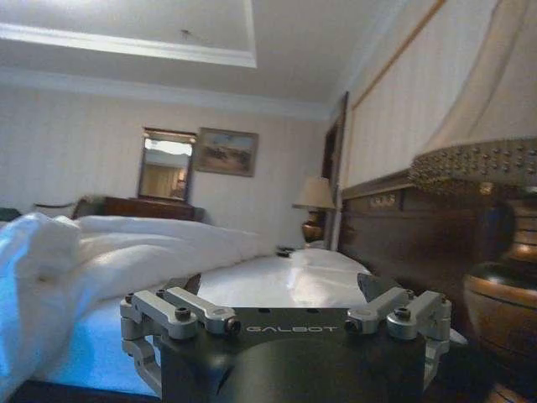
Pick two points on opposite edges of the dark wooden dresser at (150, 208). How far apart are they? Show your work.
Actual size ≈ 109.9 cm
Edge pixels: (104, 205), (193, 211)
Size in the image = sqrt((193 - 104)^2 + (211 - 205)^2) = 89 px
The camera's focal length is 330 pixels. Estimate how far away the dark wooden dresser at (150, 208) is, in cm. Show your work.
Depth = focal length * actual size / size in the image = 330 * 109.9 / 89 = 407.5 cm
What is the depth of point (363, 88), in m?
2.703
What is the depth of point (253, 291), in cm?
138.8
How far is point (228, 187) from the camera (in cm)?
444.7
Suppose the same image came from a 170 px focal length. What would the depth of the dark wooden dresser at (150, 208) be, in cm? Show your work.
Depth = focal length * actual size / size in the image = 170 * 109.9 / 89 = 209.9 cm
